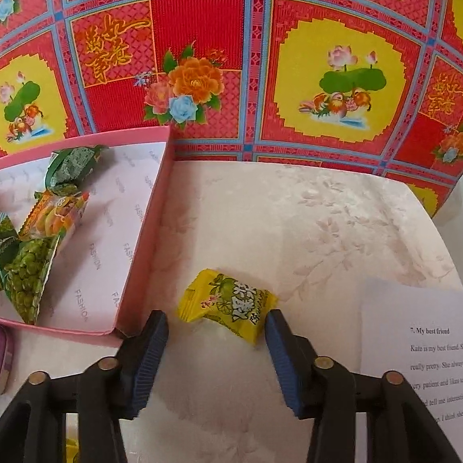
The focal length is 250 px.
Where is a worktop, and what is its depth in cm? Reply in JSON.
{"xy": [298, 231], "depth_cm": 16.0}
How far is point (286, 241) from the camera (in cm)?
15.6
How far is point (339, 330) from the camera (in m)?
0.119
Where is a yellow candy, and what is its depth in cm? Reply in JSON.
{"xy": [227, 303], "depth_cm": 11.6}
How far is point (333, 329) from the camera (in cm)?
12.0
